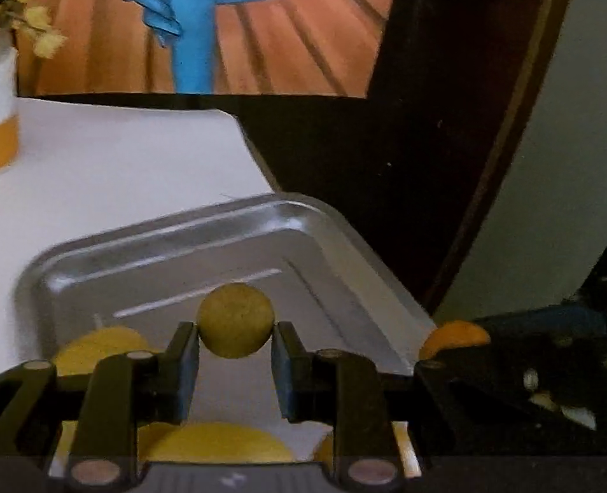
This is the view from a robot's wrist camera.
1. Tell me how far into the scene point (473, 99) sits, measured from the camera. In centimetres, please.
76.4 centimetres
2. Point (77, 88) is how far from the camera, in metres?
0.627 metres
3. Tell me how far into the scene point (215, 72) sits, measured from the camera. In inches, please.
27.4 inches
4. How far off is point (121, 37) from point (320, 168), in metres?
0.456 metres
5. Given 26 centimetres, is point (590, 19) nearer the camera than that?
no
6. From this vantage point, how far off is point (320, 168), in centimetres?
91.6 centimetres
